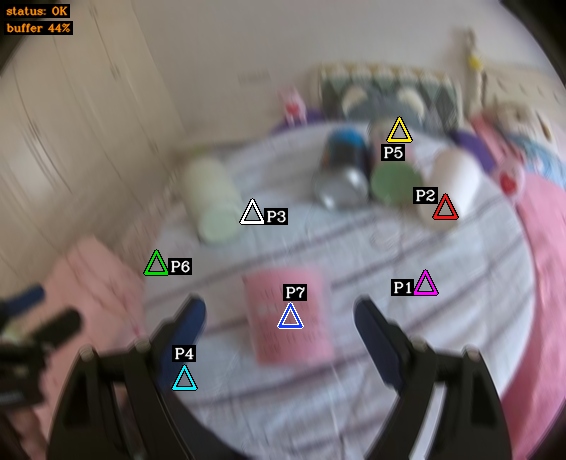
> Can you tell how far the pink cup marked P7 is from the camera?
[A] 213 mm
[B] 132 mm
[B]
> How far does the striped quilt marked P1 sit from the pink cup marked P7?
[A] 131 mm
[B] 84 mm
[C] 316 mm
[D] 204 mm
[A]
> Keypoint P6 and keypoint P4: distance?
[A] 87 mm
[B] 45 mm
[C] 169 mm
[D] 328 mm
[C]
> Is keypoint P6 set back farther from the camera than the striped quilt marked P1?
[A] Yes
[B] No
[A]
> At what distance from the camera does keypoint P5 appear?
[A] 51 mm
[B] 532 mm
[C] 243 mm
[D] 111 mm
[C]
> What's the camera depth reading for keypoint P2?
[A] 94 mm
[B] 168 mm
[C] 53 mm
[B]
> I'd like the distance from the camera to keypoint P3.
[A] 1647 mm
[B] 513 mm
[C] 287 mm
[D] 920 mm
[C]
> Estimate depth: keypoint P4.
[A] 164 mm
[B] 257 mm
[A]
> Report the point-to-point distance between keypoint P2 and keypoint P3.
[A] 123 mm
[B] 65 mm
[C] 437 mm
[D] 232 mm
[D]
